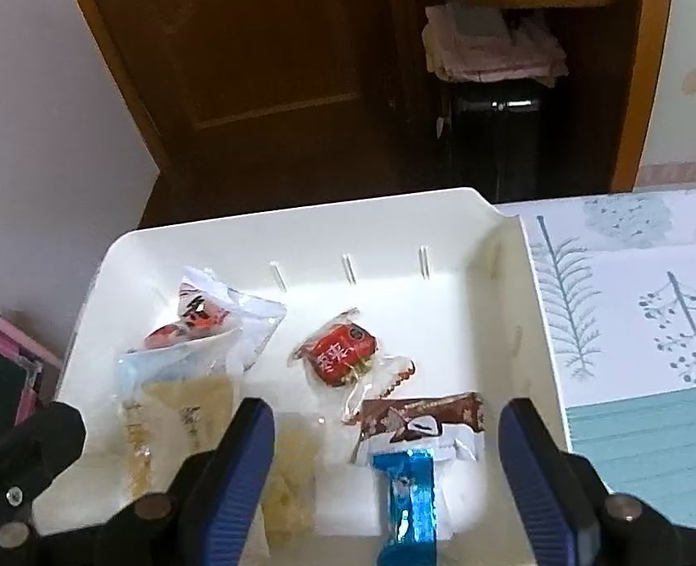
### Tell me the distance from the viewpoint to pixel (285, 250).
38.0 centimeters

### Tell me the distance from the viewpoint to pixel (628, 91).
68.0 centimeters

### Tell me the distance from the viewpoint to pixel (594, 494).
7.5 centimeters

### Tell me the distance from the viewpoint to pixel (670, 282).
34.5 centimeters

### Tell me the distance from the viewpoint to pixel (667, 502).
25.0 centimeters

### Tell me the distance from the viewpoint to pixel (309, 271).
39.7 centimeters

